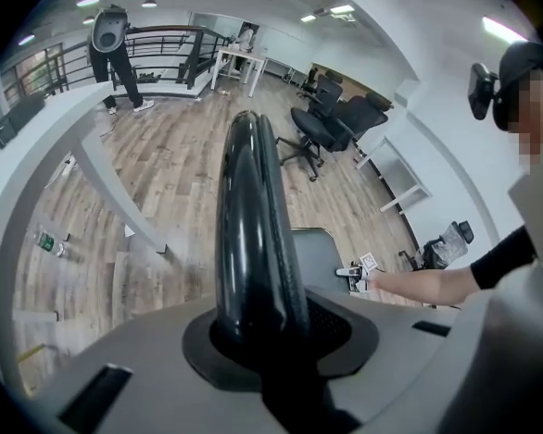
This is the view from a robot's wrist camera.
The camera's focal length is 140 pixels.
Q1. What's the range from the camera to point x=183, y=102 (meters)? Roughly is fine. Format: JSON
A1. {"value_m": 1.38}

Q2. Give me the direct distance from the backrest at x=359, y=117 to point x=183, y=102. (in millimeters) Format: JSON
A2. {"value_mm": 2146}

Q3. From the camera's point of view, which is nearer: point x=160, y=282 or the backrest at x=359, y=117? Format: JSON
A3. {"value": "point x=160, y=282"}

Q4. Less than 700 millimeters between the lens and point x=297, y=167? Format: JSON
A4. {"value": false}

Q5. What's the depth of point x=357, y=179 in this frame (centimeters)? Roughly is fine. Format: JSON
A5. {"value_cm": 197}

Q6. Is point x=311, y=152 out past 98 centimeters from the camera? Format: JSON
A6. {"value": true}

